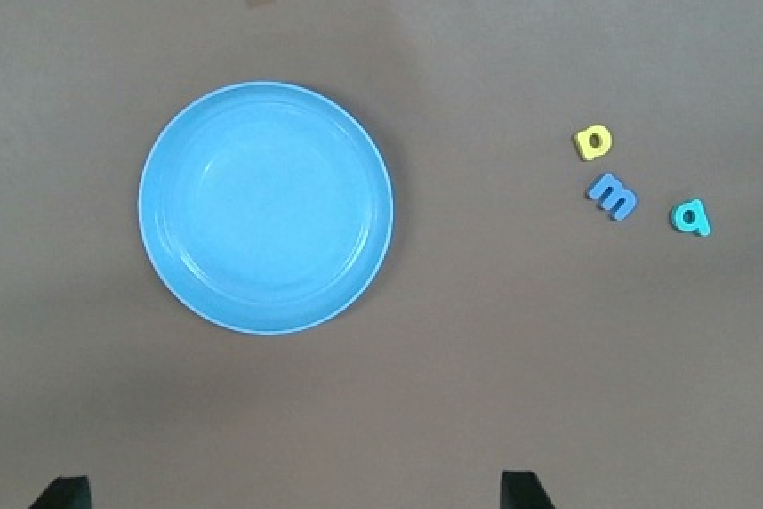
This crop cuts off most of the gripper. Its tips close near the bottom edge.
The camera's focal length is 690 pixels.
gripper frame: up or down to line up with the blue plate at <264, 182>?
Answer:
Up.
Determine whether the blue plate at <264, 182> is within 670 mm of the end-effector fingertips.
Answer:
Yes.
